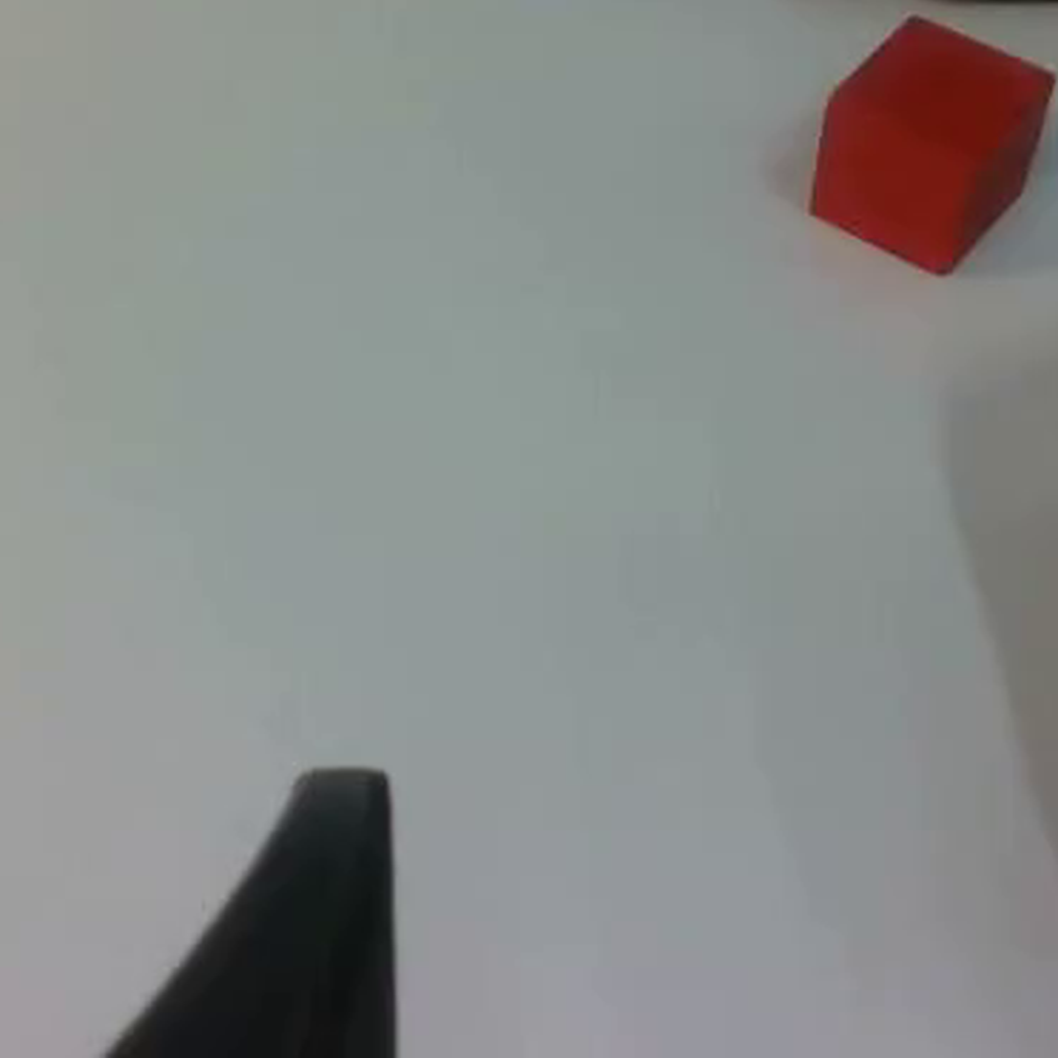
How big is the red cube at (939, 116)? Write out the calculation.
Real span ≈ 6.8 cm
Endpoints: (875, 246), (978, 40)
Apparent span = √((978 − 875)² + (246 − 40)²) = 230 px
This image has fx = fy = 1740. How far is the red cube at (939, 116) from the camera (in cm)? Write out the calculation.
Distance = focal length × real span / apparent span = 1740 × 6.8 / 230 = 51.4 cm
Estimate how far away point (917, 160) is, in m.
0.512
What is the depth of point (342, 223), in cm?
56.6
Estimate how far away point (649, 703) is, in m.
0.447
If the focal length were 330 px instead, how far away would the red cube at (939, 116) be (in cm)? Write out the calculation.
Distance = focal length × real span / apparent span = 330 × 6.8 / 230 = 9.8 cm
